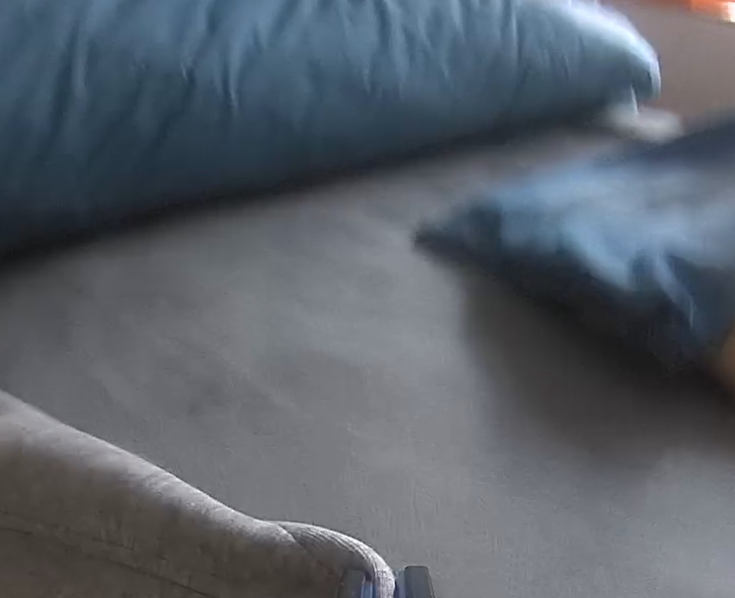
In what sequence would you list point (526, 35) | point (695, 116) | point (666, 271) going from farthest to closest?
1. point (695, 116)
2. point (526, 35)
3. point (666, 271)

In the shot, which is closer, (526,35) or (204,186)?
(204,186)

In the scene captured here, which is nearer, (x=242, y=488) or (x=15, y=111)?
(x=242, y=488)

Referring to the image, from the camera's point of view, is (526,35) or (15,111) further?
(526,35)

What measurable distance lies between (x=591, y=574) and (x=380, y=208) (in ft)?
1.250

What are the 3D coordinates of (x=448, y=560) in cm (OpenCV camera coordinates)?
(2.9, 9.5, 25.6)

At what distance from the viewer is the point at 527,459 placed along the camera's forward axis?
0.306 meters

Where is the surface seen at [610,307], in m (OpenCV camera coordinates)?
(0.123, 0.003, 0.361)

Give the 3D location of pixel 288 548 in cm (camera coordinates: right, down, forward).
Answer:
(-1.7, 5.4, 15.3)

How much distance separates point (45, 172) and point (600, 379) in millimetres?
370

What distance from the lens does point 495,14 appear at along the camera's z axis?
697 mm

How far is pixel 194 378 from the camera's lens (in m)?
0.369

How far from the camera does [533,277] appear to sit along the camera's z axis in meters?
0.426

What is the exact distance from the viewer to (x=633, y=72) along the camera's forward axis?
781 millimetres

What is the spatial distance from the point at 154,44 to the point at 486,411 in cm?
36.1

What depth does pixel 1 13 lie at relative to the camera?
452 millimetres

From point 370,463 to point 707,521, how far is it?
0.471 feet

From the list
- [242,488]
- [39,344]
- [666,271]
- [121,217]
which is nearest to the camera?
[242,488]

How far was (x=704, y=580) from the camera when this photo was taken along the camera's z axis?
0.238 meters

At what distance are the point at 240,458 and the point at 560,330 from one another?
19.7cm

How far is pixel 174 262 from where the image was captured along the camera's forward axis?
0.493 metres

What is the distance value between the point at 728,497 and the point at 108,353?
323mm

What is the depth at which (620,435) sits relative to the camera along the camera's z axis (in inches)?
12.58
